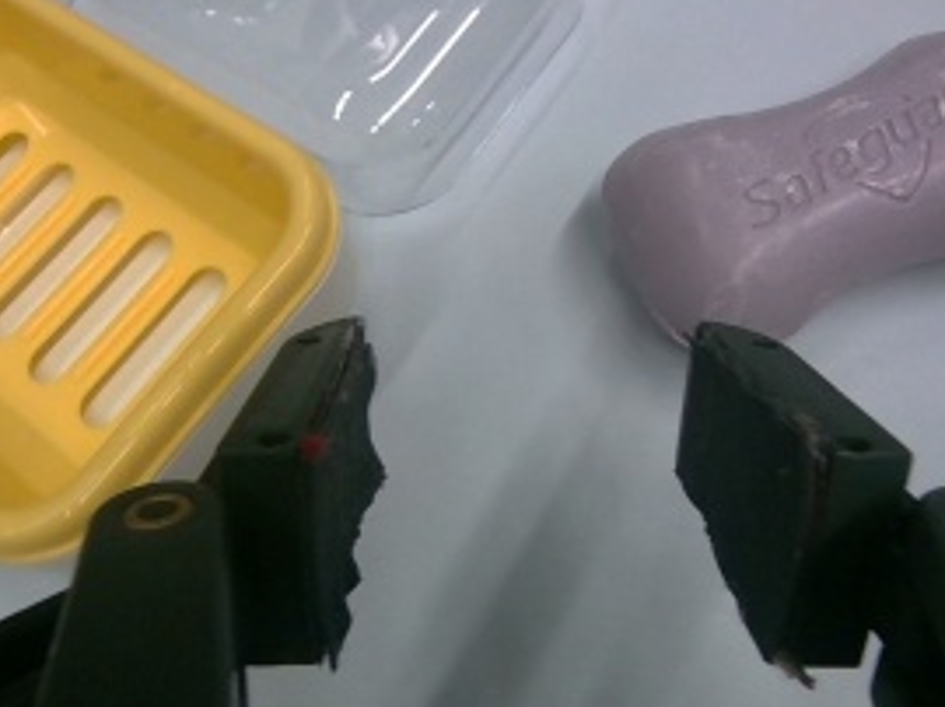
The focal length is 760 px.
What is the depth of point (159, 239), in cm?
17.5
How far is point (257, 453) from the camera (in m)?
0.074
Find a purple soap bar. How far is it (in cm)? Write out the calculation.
Location: (925, 166)
Opposite edges: (819, 95), (882, 270)
Size in the image = sqrt((882 - 819)^2 + (270 - 95)^2) = 186 px
Real size: about 3.6 cm
Depth = focal length * real size / size in the image = 760 * 3.6 / 186 = 14.7 cm
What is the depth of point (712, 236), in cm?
13.8
